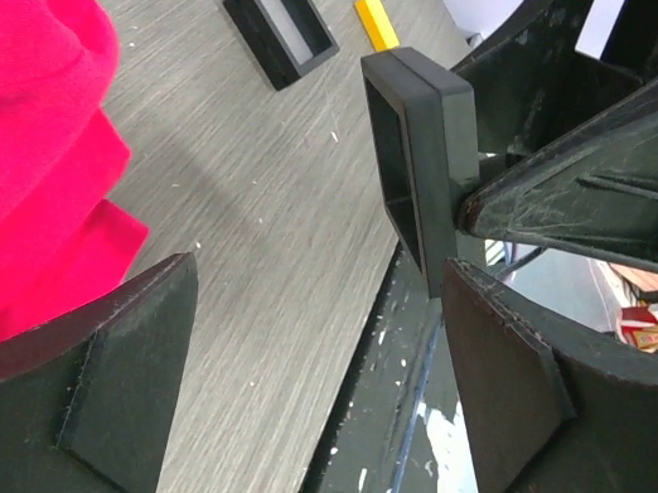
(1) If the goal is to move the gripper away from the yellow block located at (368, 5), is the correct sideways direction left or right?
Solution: left
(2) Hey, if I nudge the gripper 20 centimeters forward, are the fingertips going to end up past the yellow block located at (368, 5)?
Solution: No
